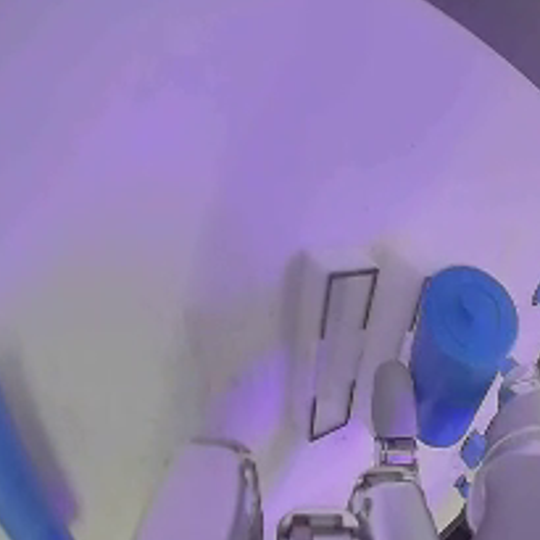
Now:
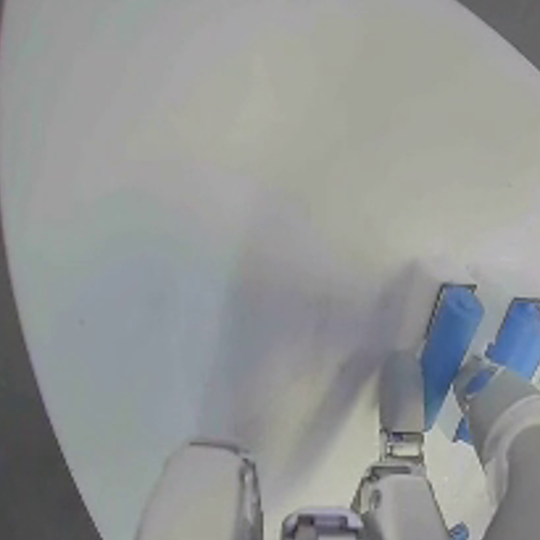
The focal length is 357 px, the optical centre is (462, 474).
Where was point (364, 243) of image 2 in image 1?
[234, 250]
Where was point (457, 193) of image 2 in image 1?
[348, 170]
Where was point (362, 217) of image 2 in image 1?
[225, 221]
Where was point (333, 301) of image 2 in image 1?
[208, 323]
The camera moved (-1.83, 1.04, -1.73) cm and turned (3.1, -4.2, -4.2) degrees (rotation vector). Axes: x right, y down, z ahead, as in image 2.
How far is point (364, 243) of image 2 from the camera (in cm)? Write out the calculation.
In image 1: (234, 250)
Lens distortion: too large to triangulate
Estimated depth ~ 9.3 cm
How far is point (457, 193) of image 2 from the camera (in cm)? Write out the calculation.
In image 1: (348, 170)
Lens distortion: too large to triangulate
Estimated depth ~ 10.3 cm
